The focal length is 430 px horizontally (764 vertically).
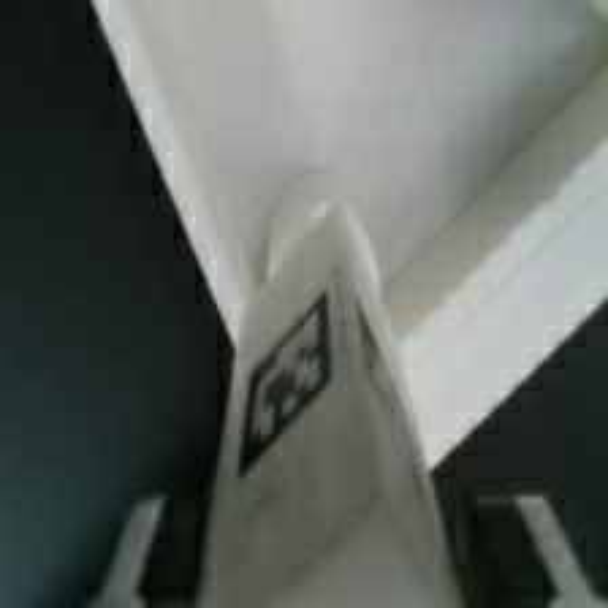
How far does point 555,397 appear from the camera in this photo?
0.549 ft

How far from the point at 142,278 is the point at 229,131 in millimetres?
41

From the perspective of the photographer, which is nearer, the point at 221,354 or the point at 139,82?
the point at 139,82

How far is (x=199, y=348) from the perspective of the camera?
0.150 m

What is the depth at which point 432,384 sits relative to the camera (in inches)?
5.06

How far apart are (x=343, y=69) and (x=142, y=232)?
71 millimetres

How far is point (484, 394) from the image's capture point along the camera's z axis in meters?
0.130

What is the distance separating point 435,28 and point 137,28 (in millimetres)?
87

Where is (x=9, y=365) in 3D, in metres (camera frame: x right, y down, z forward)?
(-0.101, 0.013, 0.145)

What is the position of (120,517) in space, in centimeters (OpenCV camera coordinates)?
(-7.0, 4.6, 16.0)

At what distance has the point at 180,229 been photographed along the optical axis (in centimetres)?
14.2

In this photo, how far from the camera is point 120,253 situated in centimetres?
14.1

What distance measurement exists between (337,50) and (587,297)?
8.5 cm

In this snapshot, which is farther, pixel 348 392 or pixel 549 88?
pixel 549 88

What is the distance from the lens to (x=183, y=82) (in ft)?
0.426

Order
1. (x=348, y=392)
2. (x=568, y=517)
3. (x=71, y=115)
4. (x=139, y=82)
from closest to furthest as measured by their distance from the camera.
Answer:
(x=348, y=392), (x=139, y=82), (x=71, y=115), (x=568, y=517)

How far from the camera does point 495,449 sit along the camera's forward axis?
0.554ft
